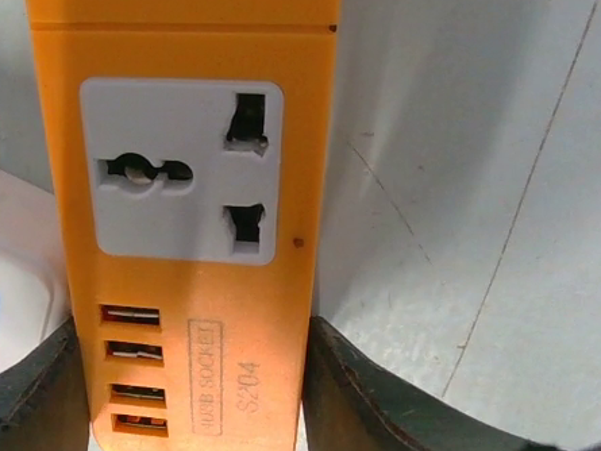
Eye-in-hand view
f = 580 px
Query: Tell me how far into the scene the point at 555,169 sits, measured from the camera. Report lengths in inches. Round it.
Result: Around 5 inches
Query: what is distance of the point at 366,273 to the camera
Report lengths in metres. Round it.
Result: Around 0.14 metres
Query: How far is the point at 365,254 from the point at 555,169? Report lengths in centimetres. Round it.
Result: Around 4 centimetres
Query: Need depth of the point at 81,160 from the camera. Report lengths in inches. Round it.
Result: Around 4 inches
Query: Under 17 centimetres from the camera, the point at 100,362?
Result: Yes
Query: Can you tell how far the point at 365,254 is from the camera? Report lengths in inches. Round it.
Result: Around 6 inches
